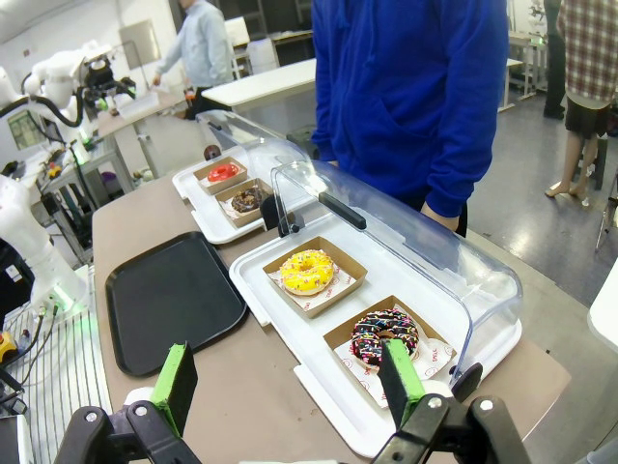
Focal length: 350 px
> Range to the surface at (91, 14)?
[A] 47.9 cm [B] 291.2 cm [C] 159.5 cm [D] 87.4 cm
[B]
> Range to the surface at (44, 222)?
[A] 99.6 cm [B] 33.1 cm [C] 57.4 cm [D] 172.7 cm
[D]
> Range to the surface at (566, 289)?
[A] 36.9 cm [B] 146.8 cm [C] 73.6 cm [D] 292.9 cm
[B]
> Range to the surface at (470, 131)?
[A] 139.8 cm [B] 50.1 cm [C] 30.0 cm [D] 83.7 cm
[B]
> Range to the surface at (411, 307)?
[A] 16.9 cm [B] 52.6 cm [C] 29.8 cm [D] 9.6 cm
[B]
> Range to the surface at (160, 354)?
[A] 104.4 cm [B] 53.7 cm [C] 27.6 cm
[B]
